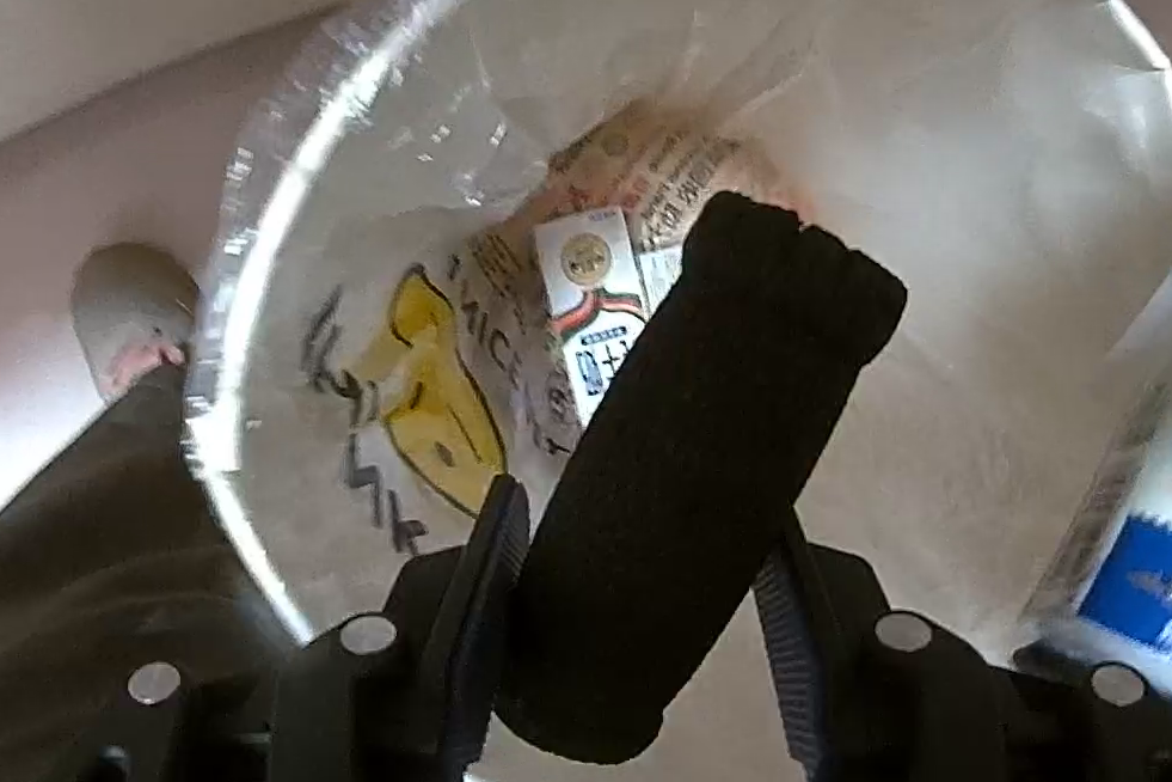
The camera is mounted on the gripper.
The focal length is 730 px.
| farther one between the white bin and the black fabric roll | white bin |
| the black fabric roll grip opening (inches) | 1.2 |
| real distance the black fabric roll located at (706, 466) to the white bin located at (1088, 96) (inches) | 6.4 |
